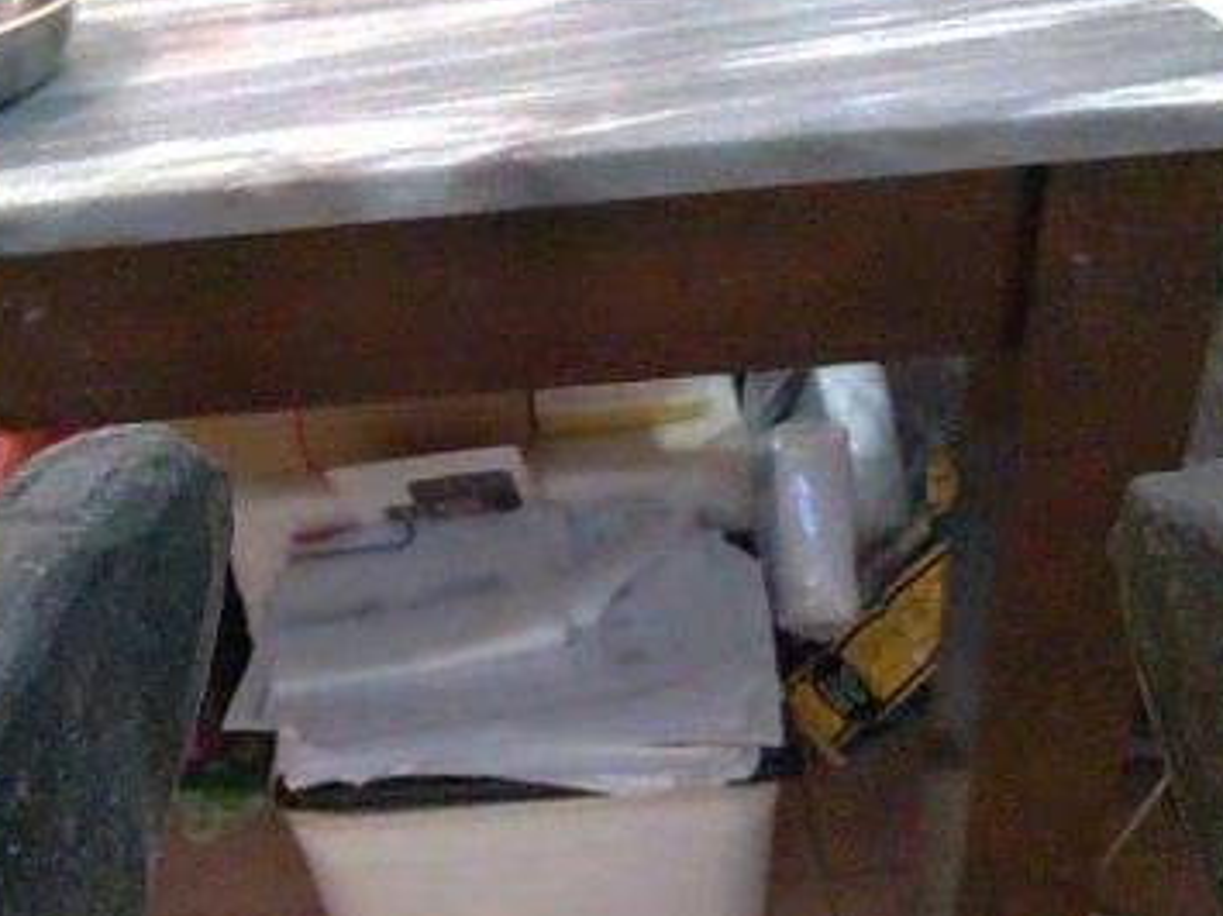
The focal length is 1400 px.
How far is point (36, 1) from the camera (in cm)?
47.6
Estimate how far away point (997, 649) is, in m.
0.51
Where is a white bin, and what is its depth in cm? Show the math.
Position in the image: (590, 890)
Opposite edges: (324, 905), (767, 877)
Size in the image = √((767 - 324)² + (905 - 877)²) = 444 px
Physical size ≈ 27.9 cm
Depth = focal length · physical size / size in the image = 1400 · 27.9 / 444 = 88.0 cm
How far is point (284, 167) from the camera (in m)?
0.38
